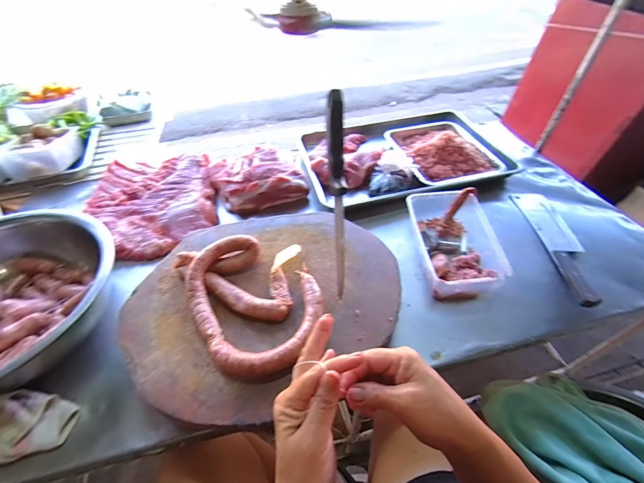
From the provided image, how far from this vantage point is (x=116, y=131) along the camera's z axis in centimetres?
106.4

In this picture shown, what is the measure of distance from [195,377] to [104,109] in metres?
1.134

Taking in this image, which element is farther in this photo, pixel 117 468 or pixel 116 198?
pixel 117 468

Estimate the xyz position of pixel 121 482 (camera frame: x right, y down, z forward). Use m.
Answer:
(-0.643, 0.775, 0.995)

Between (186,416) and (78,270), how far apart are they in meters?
0.456

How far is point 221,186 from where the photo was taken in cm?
80.8

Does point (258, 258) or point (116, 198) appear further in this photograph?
point (116, 198)

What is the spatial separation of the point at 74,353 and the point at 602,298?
100.2cm

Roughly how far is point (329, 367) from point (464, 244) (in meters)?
0.523

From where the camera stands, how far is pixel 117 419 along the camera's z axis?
48.4cm

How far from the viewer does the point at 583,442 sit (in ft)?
1.728

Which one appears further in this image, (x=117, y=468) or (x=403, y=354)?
(x=117, y=468)

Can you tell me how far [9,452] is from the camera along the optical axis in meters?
0.439

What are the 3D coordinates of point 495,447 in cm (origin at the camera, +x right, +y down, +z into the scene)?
(15.6, 18.5, 27.8)

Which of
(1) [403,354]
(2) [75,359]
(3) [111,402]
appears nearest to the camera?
(1) [403,354]

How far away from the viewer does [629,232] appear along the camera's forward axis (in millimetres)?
736

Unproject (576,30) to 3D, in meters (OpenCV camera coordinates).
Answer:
(1.070, -0.889, 1.277)

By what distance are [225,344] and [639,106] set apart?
1.732 metres

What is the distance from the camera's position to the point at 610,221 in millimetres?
766

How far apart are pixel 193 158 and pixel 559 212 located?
1.021 metres

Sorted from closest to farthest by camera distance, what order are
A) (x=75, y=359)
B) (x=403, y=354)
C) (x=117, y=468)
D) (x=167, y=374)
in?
1. (x=403, y=354)
2. (x=167, y=374)
3. (x=75, y=359)
4. (x=117, y=468)

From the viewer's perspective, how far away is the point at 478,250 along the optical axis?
680 mm

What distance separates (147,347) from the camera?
18.12 inches
